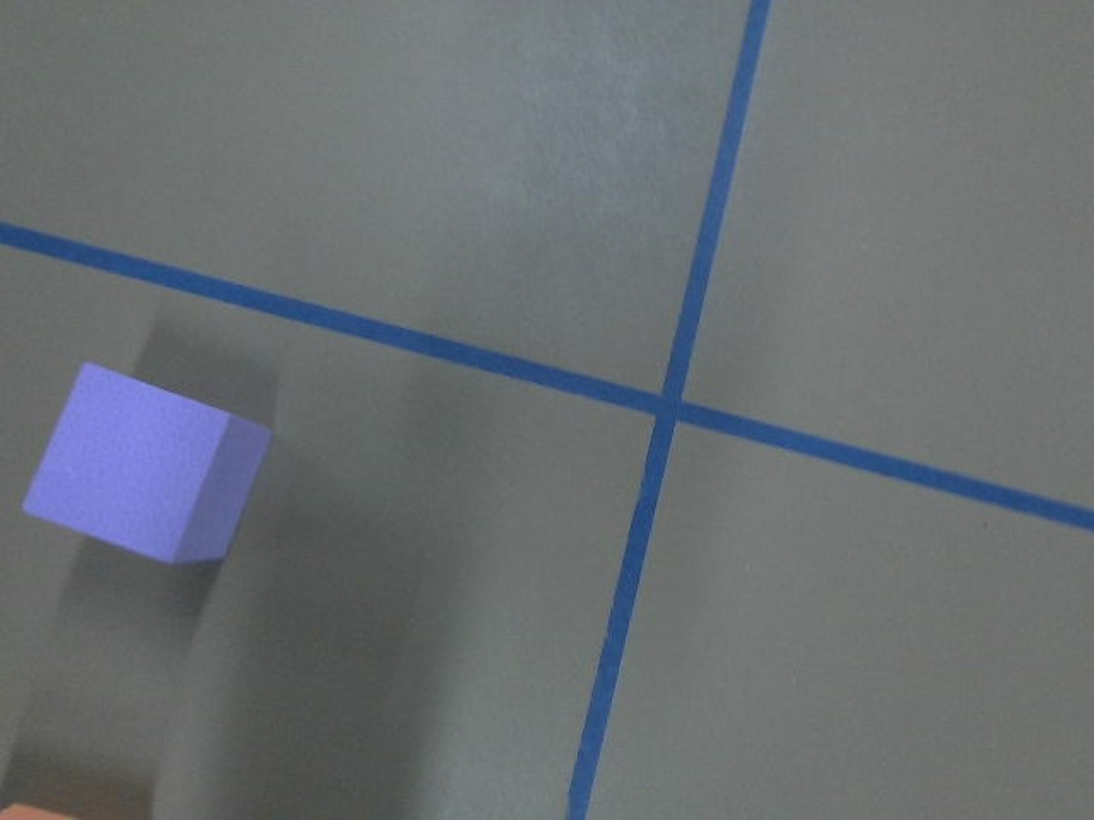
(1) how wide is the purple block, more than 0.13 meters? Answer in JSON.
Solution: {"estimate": false}
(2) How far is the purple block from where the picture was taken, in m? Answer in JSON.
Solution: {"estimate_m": 0.306}
